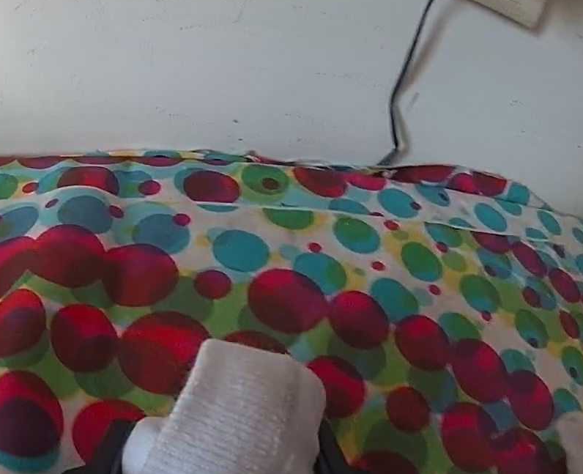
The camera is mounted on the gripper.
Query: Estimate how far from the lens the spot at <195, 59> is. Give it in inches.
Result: 7.9 in
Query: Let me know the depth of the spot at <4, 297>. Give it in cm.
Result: 13.7 cm
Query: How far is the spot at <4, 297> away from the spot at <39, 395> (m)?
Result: 0.045 m
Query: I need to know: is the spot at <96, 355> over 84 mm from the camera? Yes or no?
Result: Yes
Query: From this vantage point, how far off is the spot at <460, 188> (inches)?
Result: 10.9 in
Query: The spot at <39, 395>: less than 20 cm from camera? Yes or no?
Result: Yes
